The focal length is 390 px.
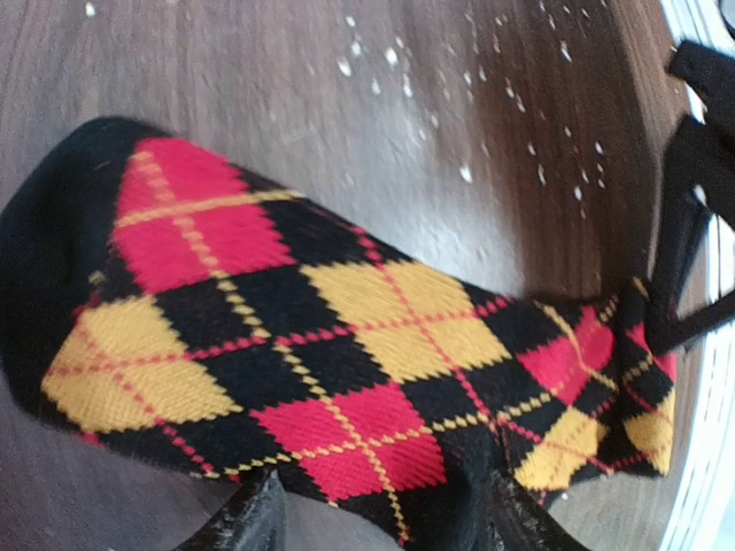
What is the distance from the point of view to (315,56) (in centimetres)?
9.1

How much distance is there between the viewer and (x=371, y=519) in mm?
96

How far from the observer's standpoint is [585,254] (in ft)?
0.412

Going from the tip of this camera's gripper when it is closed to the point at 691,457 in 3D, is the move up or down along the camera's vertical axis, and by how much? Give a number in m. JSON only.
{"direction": "down", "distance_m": 0.057}

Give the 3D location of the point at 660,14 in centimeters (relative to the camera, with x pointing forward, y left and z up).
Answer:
(14.7, -16.9, 16.3)

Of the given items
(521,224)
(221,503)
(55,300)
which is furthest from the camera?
(521,224)

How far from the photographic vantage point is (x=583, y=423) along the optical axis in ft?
0.397

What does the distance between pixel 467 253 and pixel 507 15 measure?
9.0cm

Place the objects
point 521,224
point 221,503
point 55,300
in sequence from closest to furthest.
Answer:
point 55,300, point 221,503, point 521,224

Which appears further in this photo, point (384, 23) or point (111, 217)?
point (384, 23)

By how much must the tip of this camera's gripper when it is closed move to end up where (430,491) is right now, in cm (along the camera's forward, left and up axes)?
(0.4, -1.4, -0.4)

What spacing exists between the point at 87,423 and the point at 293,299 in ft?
0.200

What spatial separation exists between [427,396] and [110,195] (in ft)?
0.304

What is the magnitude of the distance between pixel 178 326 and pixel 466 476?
0.086 m

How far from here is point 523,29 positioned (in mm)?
113

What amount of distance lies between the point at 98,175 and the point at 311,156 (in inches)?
2.11

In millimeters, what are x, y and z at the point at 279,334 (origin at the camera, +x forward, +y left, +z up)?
(87, 23, -11)

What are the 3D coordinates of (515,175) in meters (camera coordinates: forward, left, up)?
(0.113, -0.043, 0.035)

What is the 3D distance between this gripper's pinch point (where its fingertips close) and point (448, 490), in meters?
0.021

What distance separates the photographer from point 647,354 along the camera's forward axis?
12.0 centimetres

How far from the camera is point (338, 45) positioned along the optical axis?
0.093 m

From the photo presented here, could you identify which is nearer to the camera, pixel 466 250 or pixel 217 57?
pixel 217 57

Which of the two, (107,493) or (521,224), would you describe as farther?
(521,224)

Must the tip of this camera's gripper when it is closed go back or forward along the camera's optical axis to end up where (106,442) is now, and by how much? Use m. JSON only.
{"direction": "back", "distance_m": 0.020}

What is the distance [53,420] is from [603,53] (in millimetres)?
232

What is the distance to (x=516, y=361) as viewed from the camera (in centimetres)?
10.7

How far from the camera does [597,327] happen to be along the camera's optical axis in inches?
4.86
